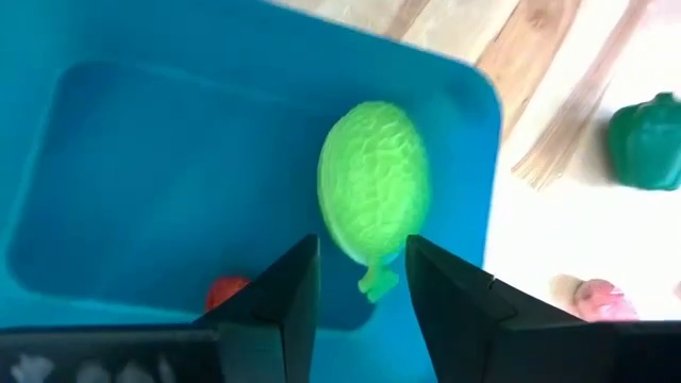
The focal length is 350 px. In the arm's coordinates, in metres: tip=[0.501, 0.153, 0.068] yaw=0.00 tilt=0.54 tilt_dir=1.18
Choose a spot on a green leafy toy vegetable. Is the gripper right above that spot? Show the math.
Green leafy toy vegetable: pixel (375, 192)
Spot straight below the gripper: (343, 247)
Offset right in the image ≈ 0.009 m
Offset up in the image ≈ 0.021 m
Image right, in the arm's axes = (cos(yaw), sin(yaw)) = (cos(0.00), sin(0.00)) = (1.000, 0.000)
Image up, in the arm's axes = (-sin(yaw), cos(yaw)) = (0.000, 1.000)
Move = offset right × image right + offset up × image up = 0.009 × (1.000, 0.000) + 0.021 × (0.000, 1.000) = (0.009, 0.021) m
Goal = tip + move = (0.501, 0.153) + (0.009, 0.021) = (0.510, 0.174) m
Length of the move = √(0.009² + 0.021²) = 0.023 m
Lined up (within 0.02 m)? 0.023 ≥ 0.02, so no
